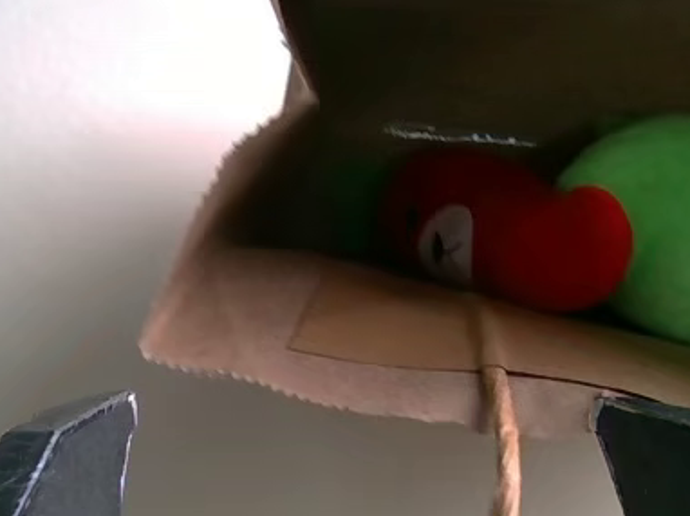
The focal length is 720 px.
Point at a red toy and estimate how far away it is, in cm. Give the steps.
Position in the image: (470, 217)
Edges: (385, 190), (625, 269)
Apparent size = √((625 − 385)² + (269 − 190)²) = 253 px
Real size ≈ 6.5 cm
Depth = focal length × real size ÷ apparent size = 720 × 6.5 ÷ 253 = 18.5 cm
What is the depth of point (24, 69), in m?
0.316
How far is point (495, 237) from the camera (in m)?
0.175
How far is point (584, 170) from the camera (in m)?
0.179
